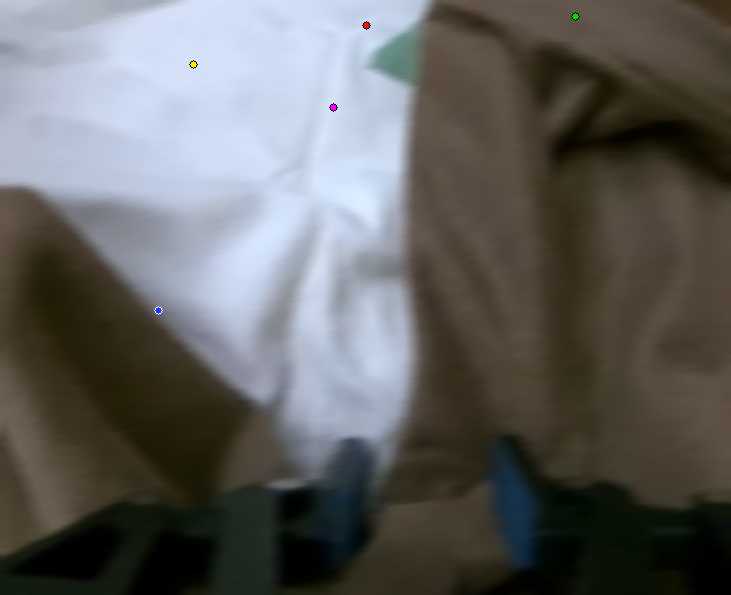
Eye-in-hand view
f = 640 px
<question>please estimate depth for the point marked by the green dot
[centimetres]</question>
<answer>Close to 13.9 cm.</answer>
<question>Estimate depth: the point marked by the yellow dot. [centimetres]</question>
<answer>Roughly 15.6 cm from the viewpoint.</answer>
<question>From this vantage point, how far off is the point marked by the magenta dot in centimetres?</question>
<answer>Around 15.2 cm.</answer>
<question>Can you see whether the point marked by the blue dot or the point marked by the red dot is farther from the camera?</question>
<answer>The point marked by the red dot, by depth.</answer>
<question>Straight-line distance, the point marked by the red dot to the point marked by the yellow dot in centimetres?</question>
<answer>approx 4.7 cm</answer>
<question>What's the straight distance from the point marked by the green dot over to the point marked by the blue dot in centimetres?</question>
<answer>11.7 cm or so.</answer>
